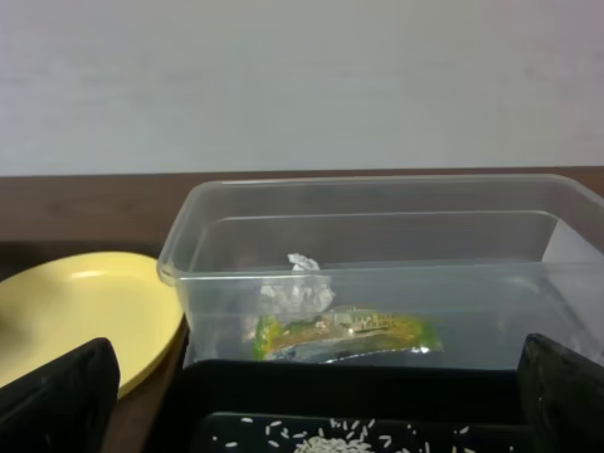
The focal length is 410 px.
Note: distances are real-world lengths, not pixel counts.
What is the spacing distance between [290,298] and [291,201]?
10.6cm

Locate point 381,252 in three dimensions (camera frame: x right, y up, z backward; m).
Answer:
(0.074, -0.024, -0.376)

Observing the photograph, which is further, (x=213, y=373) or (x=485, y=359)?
(x=485, y=359)

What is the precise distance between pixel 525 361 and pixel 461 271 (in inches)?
6.09

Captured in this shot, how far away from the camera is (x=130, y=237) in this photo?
47.2 cm

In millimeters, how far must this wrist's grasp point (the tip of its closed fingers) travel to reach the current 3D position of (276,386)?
179

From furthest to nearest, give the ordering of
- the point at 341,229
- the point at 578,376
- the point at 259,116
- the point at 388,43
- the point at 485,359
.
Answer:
the point at 259,116, the point at 388,43, the point at 341,229, the point at 485,359, the point at 578,376

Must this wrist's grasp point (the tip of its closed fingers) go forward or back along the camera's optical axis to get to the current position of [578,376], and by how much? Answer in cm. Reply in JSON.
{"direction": "back", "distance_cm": 1.9}

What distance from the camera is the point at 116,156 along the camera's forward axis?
618mm

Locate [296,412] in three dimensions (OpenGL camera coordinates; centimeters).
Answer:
(-0.3, -12.1, -26.5)

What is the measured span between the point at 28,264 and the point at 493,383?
43.6 cm

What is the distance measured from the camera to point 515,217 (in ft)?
1.167

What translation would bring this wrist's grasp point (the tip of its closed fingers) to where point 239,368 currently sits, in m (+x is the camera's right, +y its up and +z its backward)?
(-0.040, -0.054, -0.162)

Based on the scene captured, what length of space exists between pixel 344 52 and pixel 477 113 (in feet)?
0.697

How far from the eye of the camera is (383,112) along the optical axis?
58.1 centimetres

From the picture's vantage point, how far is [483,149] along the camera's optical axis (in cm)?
60.7

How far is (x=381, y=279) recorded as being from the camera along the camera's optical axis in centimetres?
24.8

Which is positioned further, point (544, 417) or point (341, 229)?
point (341, 229)

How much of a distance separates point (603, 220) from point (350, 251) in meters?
0.196

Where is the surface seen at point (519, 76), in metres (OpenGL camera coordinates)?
(0.299, 0.207, -0.552)

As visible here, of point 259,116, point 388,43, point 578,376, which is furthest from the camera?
point 259,116

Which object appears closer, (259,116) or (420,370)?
(420,370)

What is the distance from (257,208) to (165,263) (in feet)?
0.360

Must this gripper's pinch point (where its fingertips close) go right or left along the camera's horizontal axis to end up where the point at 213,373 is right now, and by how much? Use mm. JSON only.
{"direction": "left", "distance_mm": 57}

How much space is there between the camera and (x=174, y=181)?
60.2 cm

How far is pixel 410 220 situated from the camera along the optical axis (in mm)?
360

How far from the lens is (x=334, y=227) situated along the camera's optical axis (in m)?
0.359
